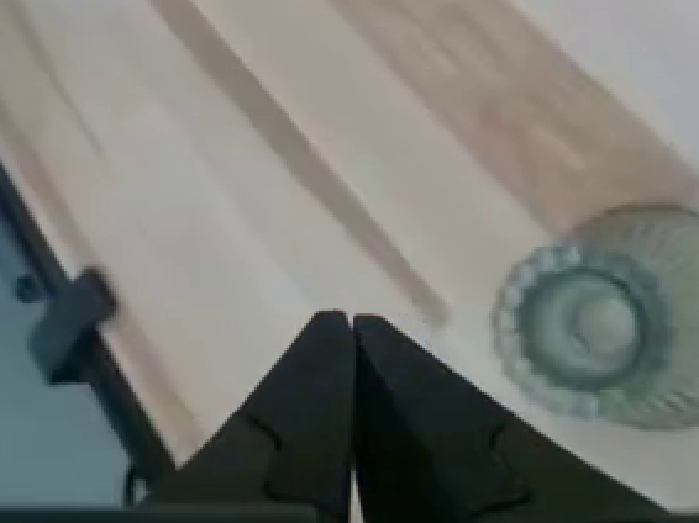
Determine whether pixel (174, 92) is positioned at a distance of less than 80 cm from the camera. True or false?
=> True.
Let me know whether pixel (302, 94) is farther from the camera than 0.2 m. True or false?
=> True.
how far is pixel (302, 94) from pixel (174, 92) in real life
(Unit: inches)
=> It's about 2.8 in.
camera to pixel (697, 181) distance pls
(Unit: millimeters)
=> Pixel (697, 181) sits about 258 mm away.
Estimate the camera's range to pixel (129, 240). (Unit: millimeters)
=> Maybe 374 mm.
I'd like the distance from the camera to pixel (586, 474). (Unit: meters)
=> About 0.066 m from the camera.
